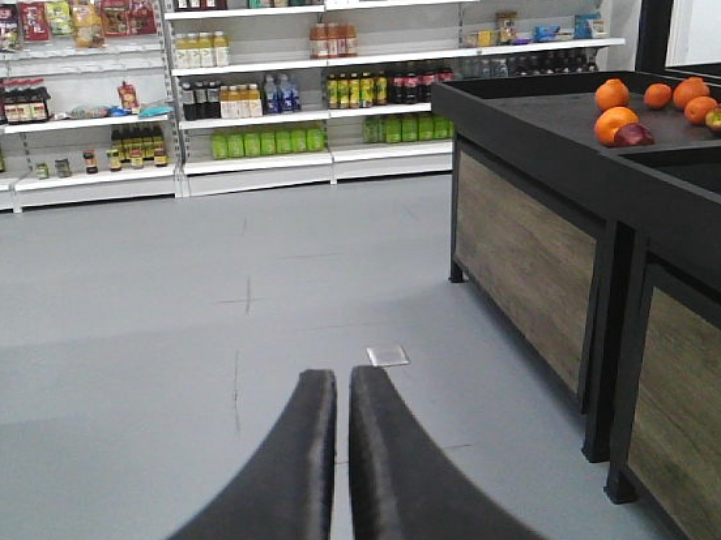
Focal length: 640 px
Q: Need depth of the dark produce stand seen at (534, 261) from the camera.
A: 5.7 feet.
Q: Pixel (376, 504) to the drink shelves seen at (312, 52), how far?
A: 13.7 feet.
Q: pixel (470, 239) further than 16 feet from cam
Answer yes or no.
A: No.
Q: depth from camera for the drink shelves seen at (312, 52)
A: 13.1 feet.
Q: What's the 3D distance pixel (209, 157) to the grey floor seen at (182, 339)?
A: 7.2 feet.
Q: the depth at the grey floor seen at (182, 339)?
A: 7.3 feet.
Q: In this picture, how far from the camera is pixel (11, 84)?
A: 12.3 feet.
